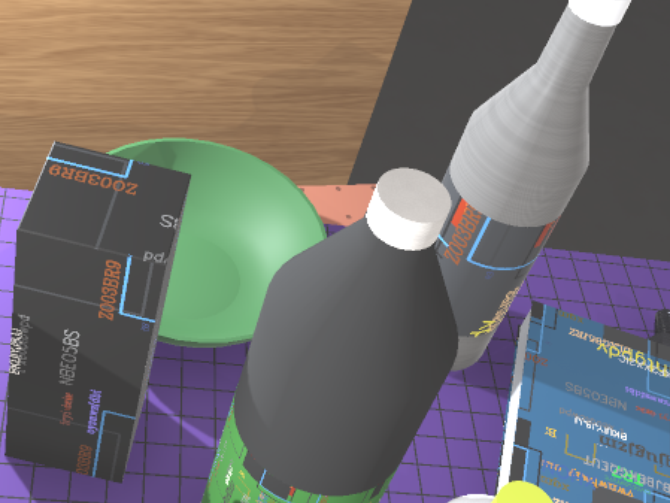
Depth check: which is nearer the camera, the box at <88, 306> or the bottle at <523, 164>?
box

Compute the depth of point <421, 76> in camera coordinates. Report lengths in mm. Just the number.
2142

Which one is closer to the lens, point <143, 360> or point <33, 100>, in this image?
point <143, 360>

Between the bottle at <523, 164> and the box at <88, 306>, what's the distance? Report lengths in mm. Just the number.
266

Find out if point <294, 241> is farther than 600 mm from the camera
yep

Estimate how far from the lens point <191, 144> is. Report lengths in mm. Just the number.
814

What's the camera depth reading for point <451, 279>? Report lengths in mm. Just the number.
728

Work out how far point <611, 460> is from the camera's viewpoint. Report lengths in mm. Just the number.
737

